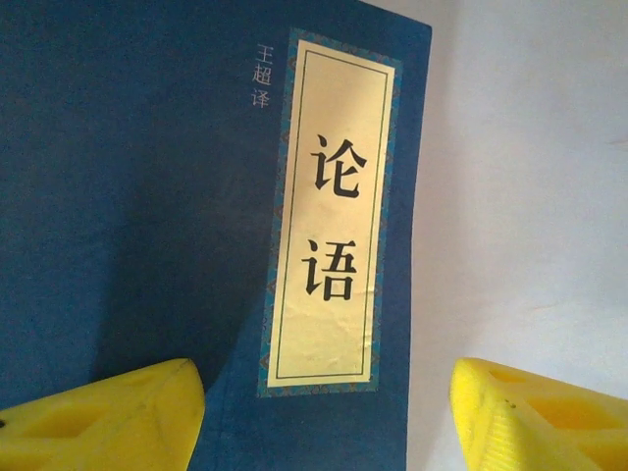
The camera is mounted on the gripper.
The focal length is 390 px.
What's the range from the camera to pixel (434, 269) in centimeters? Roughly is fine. about 13 cm
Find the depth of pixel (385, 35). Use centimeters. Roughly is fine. about 12 cm
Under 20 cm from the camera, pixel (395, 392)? yep
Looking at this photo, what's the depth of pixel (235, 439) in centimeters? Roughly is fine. about 10 cm
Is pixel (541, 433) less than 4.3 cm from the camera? nope
